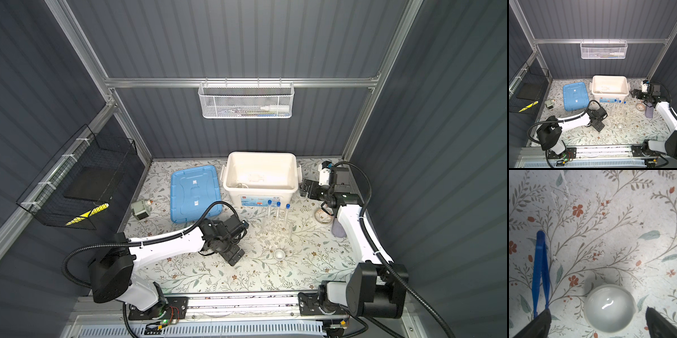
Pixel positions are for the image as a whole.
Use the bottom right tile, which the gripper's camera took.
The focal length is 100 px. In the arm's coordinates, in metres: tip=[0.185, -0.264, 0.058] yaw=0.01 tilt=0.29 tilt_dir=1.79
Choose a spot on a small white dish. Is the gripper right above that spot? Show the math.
Small white dish: pixel (609, 309)
Spot straight below the gripper: (599, 289)
Offset right in the image: about 0.015 m
Offset up in the image: about -0.023 m
Image right, in the arm's axes = (cos(yaw), sin(yaw)) = (cos(0.01), sin(0.01)) = (1.000, 0.010)
Image up, in the arm's axes = (-sin(yaw), cos(yaw)) = (-0.010, 1.000)
Move = offset right * image right + offset up * image up = 0.015 * (1.000, 0.010) + (-0.023) * (-0.010, 1.000) = (0.015, -0.023) m
Target = tip + move = (0.185, -0.264) + (0.015, -0.023) = (0.200, -0.287) m
Length of the move = sqrt(0.015^2 + (-0.023)^2) = 0.027 m
Lined up (within 0.02 m)? 0.027 >= 0.02, so no
